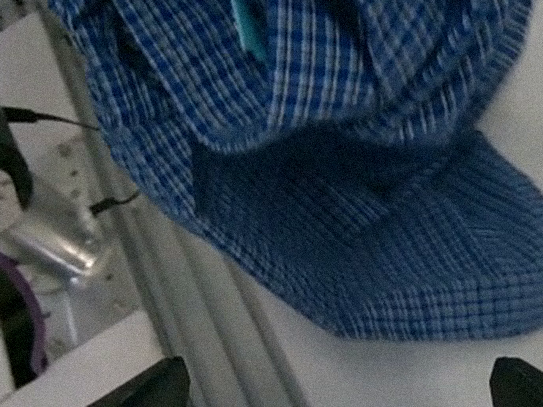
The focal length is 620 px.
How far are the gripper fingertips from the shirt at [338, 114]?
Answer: 8.6 cm
